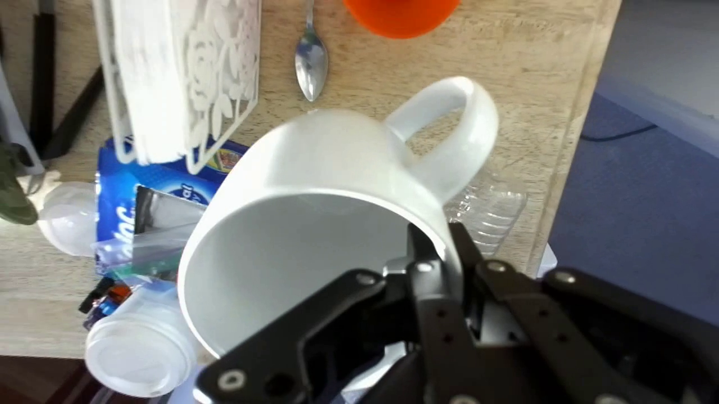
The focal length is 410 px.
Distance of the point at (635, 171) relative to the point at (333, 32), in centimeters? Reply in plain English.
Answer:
A string stretched from the point at (333, 32) to the point at (635, 171) would measure 141 cm.
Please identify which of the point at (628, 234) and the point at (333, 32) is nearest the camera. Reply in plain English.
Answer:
Of the two, the point at (628, 234) and the point at (333, 32), the one nearest the camera is the point at (333, 32).
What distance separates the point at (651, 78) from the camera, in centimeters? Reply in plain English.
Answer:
The point at (651, 78) has a depth from the camera of 62 cm.
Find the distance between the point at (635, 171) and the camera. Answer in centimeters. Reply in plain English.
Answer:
Measured from the camera, the point at (635, 171) is 138 cm away.
